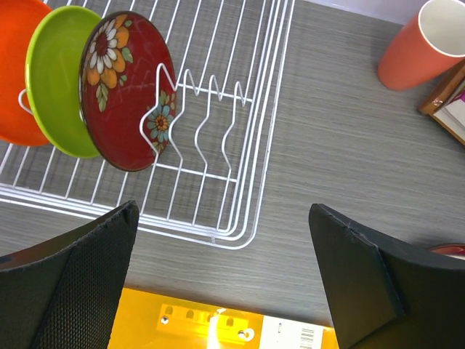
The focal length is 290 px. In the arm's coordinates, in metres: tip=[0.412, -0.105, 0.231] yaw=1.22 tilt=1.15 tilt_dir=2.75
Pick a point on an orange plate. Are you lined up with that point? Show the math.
Orange plate: at (15, 81)
Where the gripper would land if it went straight down: (210, 236)
Error right in the picture: about -0.199 m
Error up in the picture: about 0.142 m
Picture right, in the arm's axes = (cos(yaw), sin(yaw)) = (cos(1.22), sin(1.22)) = (0.344, 0.939)
Picture up, in the arm's axes = (-sin(yaw), cos(yaw)) = (-0.939, 0.344)
Move = error right * picture right + error up * picture up = -0.199 * (0.344, 0.939) + 0.142 * (-0.939, 0.344) = (-0.202, -0.138) m
Goal = tip + move = (0.412, -0.105) + (-0.202, -0.138) = (0.210, -0.243) m
Length of the move = sqrt((-0.202)^2 + (-0.138)^2) = 0.245 m
Lined up (within 0.02 m)? 0.245 >= 0.02, so no
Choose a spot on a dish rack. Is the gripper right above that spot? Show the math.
Dish rack: at (269, 138)
Where the gripper would land if it went straight down: (210, 236)
Error right in the picture: about 0.077 m
Error up in the picture: about 0.128 m
Picture right, in the arm's axes = (cos(yaw), sin(yaw)) = (cos(1.22), sin(1.22)) = (0.344, 0.939)
Picture up, in the arm's axes = (-sin(yaw), cos(yaw)) = (-0.939, 0.344)
Move = error right * picture right + error up * picture up = 0.077 * (0.344, 0.939) + 0.128 * (-0.939, 0.344) = (-0.094, 0.116) m
Goal = tip + move = (0.412, -0.105) + (-0.094, 0.116) = (0.318, 0.011) m
Length of the move = sqrt((-0.094)^2 + 0.116^2) = 0.149 m
Lined up (within 0.02 m)? 0.149 >= 0.02, so no
